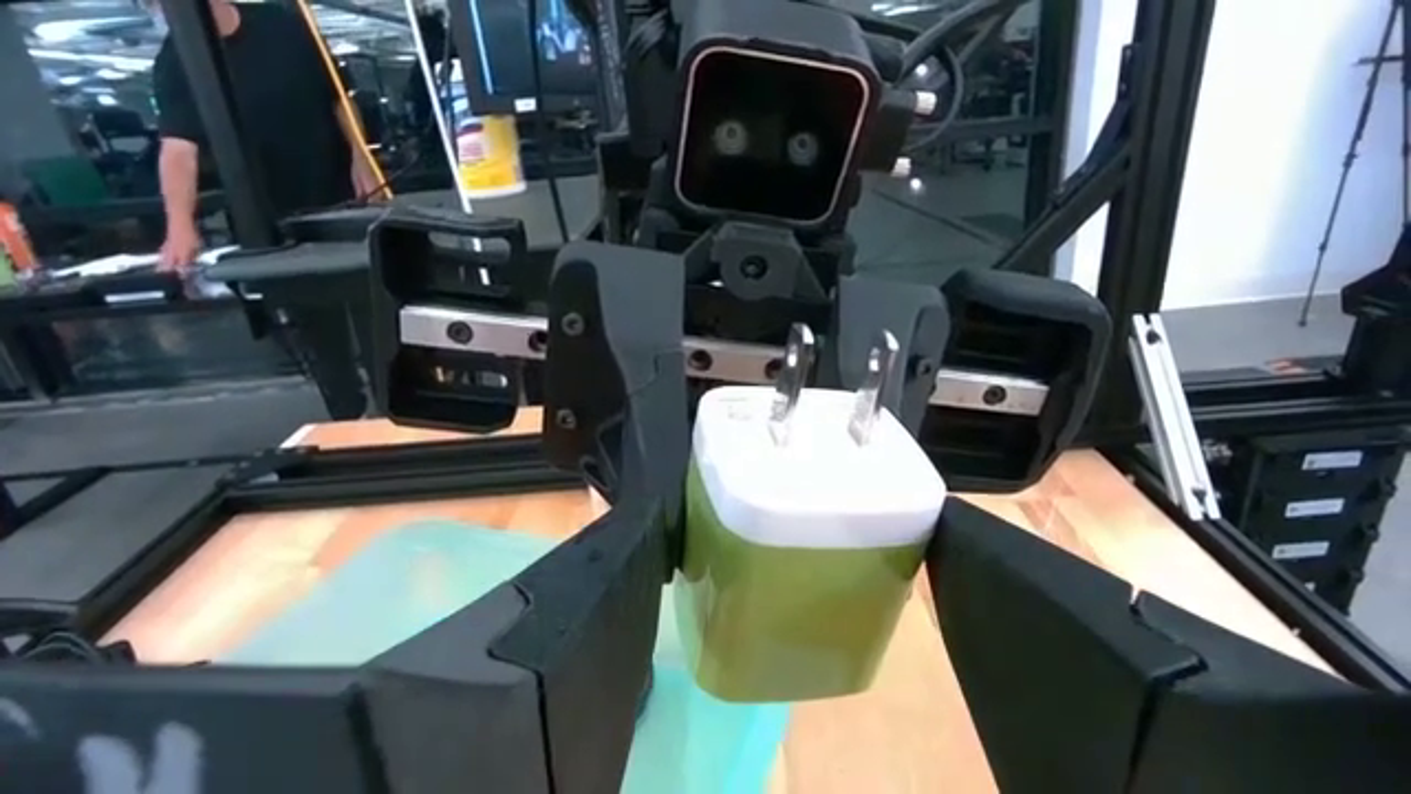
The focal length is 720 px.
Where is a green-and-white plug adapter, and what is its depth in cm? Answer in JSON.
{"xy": [816, 486], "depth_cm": 9.6}
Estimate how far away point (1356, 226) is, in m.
3.05
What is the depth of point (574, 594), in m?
0.07
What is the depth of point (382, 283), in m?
0.17
